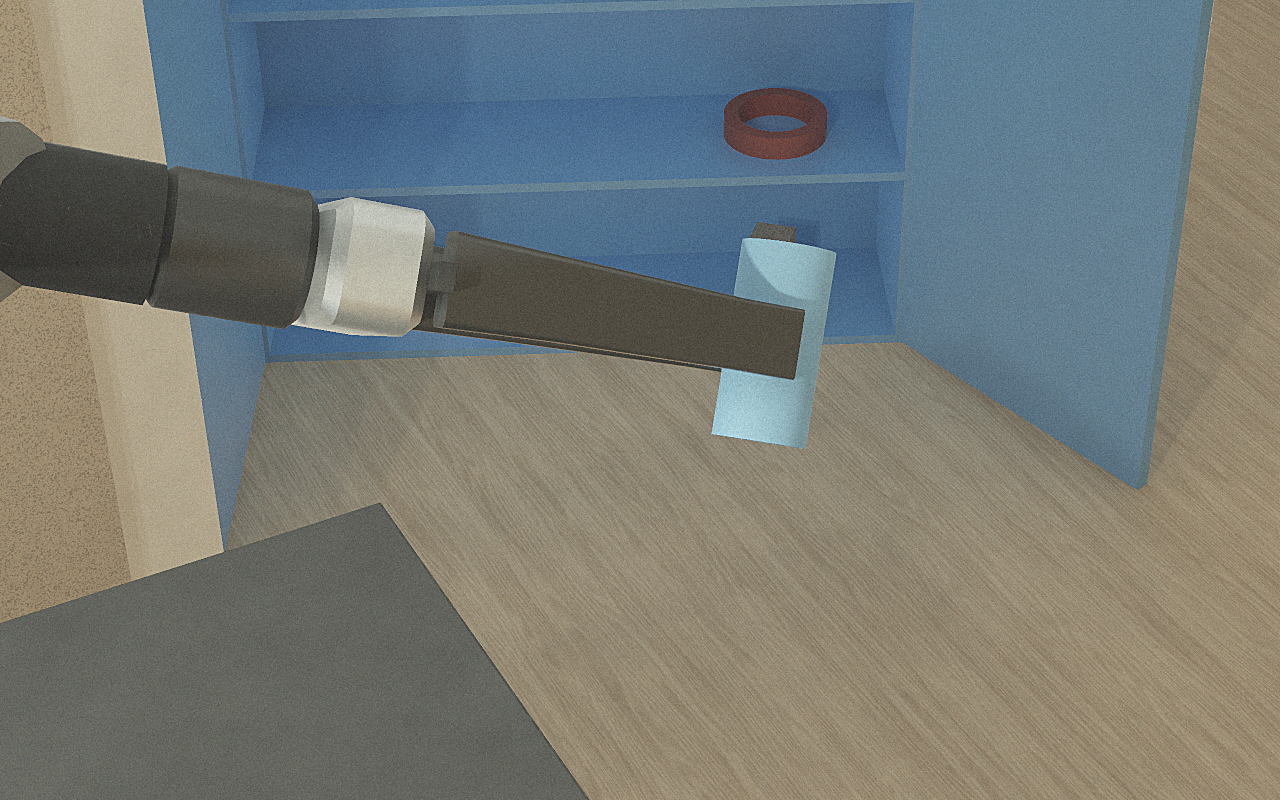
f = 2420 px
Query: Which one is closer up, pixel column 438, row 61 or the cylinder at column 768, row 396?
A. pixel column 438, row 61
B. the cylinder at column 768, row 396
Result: B
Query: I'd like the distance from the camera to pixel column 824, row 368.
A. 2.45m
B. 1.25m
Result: A
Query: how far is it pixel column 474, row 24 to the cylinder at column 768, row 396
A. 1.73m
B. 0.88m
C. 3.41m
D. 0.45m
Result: A
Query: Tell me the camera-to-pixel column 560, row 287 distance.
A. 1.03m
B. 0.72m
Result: B
